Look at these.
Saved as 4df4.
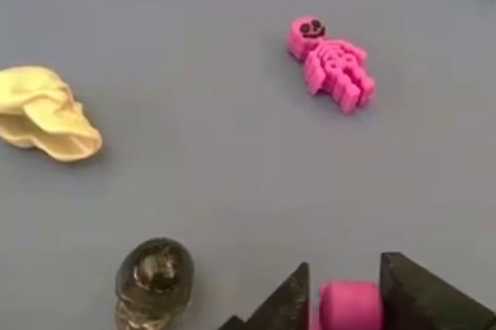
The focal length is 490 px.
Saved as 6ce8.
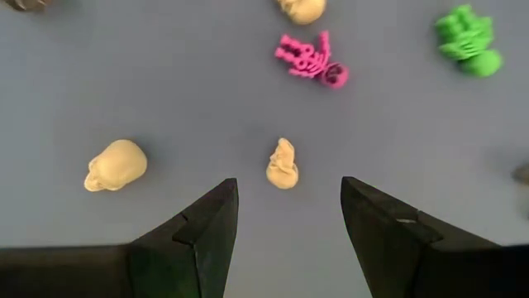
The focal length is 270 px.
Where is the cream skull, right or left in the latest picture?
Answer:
left
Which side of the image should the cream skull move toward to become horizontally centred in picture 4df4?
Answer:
right
